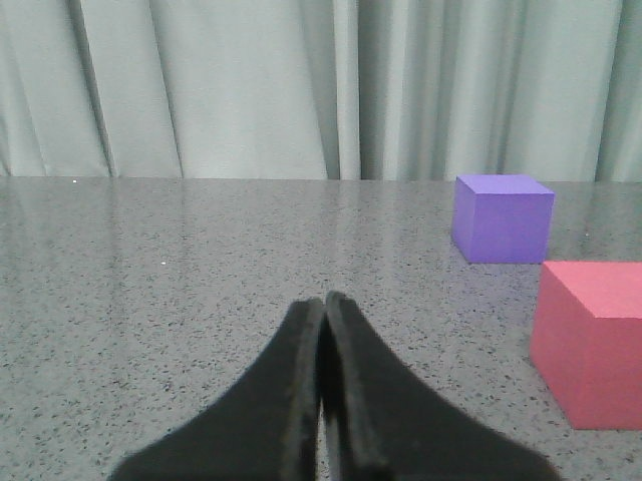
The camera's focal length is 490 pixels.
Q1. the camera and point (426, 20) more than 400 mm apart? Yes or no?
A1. Yes.

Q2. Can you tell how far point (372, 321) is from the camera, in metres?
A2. 0.317 m.

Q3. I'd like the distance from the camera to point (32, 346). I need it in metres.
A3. Maybe 0.293 m.

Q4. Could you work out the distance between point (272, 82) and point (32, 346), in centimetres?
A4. That's roughly 42.7 cm.

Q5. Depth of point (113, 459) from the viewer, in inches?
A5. Approximately 8.3 in.

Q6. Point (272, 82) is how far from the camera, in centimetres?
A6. Its depth is about 62.4 cm.

